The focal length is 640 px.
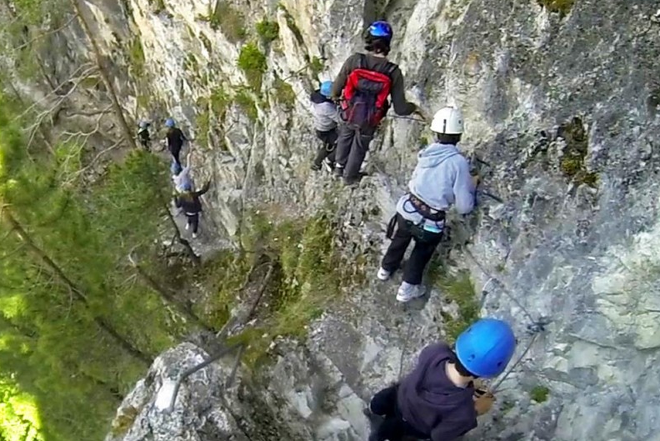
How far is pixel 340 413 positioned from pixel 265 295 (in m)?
3.67

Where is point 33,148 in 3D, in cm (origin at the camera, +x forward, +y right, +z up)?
(1700, -783, 189)

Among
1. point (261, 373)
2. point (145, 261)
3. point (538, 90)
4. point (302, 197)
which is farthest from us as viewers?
point (145, 261)

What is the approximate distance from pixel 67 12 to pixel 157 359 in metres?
13.6

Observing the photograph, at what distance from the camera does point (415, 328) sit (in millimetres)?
7665

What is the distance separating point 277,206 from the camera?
40.5 feet

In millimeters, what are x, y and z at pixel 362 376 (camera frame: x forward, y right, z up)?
(7810, 389, -1892)

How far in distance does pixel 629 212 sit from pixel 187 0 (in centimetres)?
1013

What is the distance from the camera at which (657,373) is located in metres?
5.80

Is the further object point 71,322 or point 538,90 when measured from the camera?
point 71,322

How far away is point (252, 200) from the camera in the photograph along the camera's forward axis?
13.1 metres

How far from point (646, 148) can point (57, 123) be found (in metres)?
18.2

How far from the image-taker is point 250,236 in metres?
12.6

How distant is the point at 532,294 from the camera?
255 inches

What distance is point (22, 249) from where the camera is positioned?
12.2 meters

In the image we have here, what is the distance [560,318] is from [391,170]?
10.2 ft

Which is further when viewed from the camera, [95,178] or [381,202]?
[95,178]

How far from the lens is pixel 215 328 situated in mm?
13134

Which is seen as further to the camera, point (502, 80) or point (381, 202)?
point (381, 202)

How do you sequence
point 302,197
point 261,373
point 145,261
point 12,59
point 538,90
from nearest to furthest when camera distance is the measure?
point 538,90, point 261,373, point 302,197, point 145,261, point 12,59

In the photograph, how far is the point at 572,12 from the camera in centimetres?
605

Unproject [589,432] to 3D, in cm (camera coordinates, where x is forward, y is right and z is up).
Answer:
(621, 251, -204)

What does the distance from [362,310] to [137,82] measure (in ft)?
38.6
